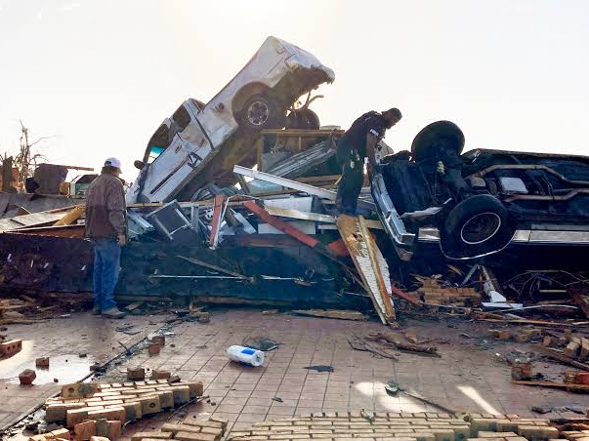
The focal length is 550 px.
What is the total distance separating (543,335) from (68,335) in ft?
19.0

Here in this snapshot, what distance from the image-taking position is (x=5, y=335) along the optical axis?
6.36 m

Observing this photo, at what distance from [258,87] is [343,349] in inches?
305

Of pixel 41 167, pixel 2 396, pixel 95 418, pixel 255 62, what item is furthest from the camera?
pixel 41 167

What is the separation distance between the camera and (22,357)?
5403mm

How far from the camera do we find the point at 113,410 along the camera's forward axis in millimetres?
3677

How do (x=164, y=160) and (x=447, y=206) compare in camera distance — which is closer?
(x=447, y=206)

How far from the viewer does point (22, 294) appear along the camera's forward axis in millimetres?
8376

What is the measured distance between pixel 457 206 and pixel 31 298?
6.48 metres

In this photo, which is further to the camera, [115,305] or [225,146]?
[225,146]

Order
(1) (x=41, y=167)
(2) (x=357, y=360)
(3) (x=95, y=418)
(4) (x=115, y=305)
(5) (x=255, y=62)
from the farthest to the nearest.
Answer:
(1) (x=41, y=167), (5) (x=255, y=62), (4) (x=115, y=305), (2) (x=357, y=360), (3) (x=95, y=418)

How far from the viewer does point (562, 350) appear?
603cm

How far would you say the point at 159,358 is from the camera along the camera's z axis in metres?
5.48

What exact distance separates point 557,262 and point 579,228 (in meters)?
1.10

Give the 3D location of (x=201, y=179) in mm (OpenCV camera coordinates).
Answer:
(-2235, -1000, 13234)

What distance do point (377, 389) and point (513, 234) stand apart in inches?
173

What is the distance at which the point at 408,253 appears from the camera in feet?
27.6

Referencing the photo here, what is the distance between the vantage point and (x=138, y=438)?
332 centimetres

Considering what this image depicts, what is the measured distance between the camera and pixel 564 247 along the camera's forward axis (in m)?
8.48

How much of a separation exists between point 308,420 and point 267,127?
9537 millimetres

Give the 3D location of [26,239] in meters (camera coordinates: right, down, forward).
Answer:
(-4.14, 0.29, 8.54)

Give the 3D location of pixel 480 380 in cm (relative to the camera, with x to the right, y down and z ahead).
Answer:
(169, 146, 497)

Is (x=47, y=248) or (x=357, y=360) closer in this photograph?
(x=357, y=360)
